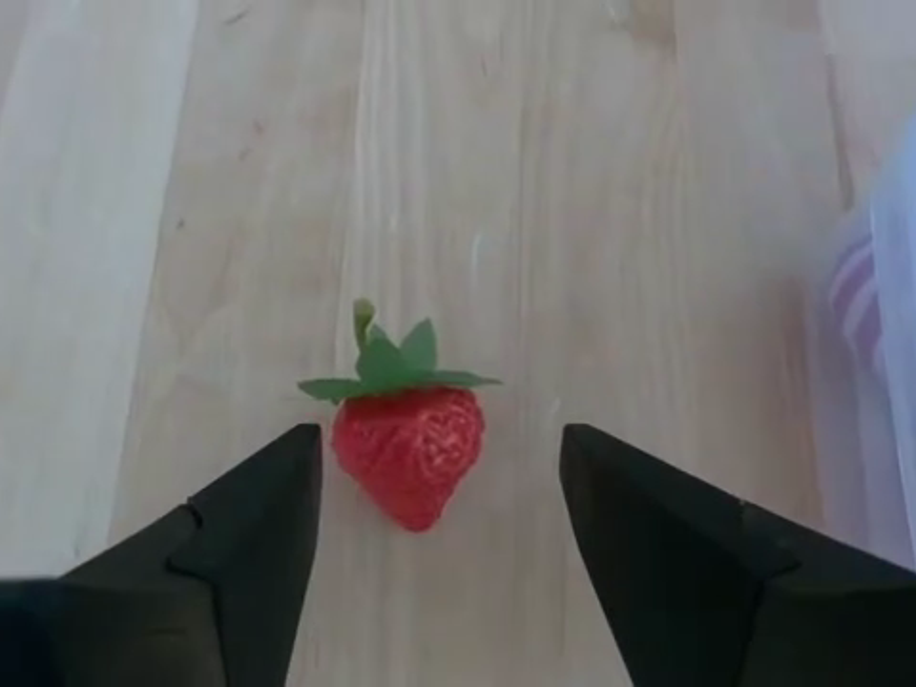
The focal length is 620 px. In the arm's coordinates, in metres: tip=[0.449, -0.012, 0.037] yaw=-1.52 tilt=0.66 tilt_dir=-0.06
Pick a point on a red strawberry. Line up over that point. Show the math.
Red strawberry: at (411, 436)
Going straight down, the gripper lands at: (437, 465)
Error right in the image ≈ -0.006 m
Error up in the image ≈ 0.005 m
Image right, in the arm's axes = (cos(yaw), sin(yaw)) = (cos(-1.52), sin(-1.52)) = (0.051, -0.999)
Image up, in the arm's axes = (-sin(yaw), cos(yaw)) = (0.999, 0.051)
Move = error right · image right + error up · image up = -0.006 · (0.051, -0.999) + 0.005 · (0.999, 0.051) = (0.005, 0.006) m
New position = tip + move = (0.449, -0.012) + (0.005, 0.006) = (0.454, -0.006) m
Length of the move = √(0.005² + 0.006²) = 0.008 m
Lined up before moving (within 0.02 m)? 0.008 < 0.02, so yes
